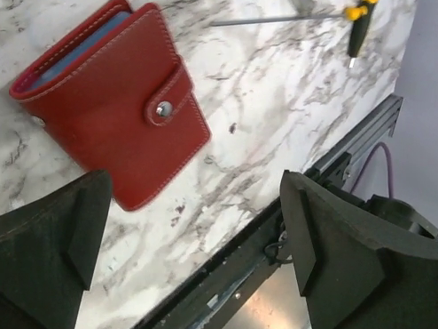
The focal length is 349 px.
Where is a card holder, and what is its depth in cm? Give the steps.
Location: (114, 100)
Edges: (69, 154), (175, 47)
Size in the image = sqrt((175 - 69)**2 + (154 - 47)**2) = 151 px
Actual size ~ 7.8 cm
Depth = focal length * actual size / size in the image = 349 * 7.8 / 151 = 18.0 cm
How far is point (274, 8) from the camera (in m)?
0.274
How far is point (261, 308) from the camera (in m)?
0.538
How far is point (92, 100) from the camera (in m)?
0.162
